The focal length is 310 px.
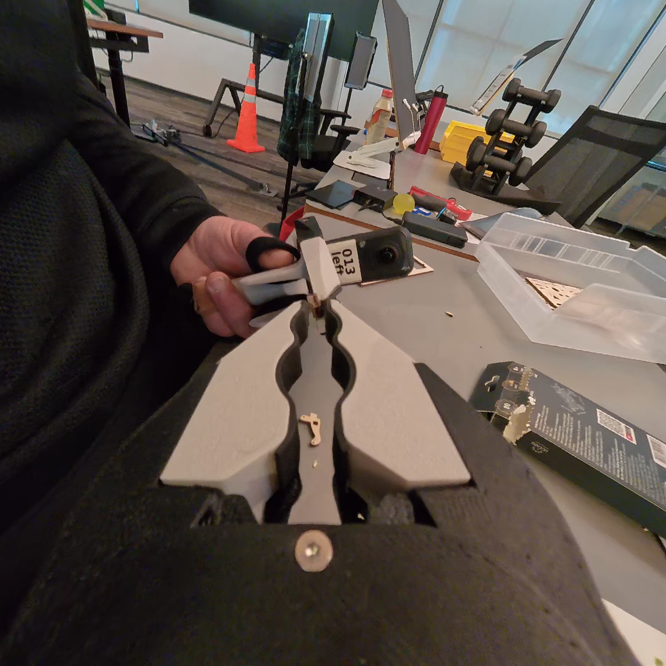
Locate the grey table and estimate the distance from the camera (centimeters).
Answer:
(409,324), 39.8 centimeters

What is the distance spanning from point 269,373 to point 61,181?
18.5 cm

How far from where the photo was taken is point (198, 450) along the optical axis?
0.221 ft

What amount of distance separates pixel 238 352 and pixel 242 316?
0.139 m

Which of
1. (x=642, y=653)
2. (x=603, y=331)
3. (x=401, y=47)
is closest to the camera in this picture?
(x=642, y=653)

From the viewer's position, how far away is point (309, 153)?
1.904 meters

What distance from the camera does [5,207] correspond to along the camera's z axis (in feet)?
0.454

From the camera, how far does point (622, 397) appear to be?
39.7cm

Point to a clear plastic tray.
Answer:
(591, 311)

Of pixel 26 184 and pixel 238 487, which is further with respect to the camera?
pixel 26 184

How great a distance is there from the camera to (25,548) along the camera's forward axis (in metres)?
0.153

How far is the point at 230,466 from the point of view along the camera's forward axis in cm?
6.5

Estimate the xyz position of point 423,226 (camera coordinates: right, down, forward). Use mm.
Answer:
(170, -205, 618)

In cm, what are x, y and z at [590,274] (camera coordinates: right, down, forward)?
(46.8, -10.8, 60.3)

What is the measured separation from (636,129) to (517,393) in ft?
5.144

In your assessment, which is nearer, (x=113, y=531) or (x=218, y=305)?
(x=113, y=531)

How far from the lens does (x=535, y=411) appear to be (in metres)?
0.292

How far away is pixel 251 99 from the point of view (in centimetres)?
299.1

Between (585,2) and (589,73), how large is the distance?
2.214 ft
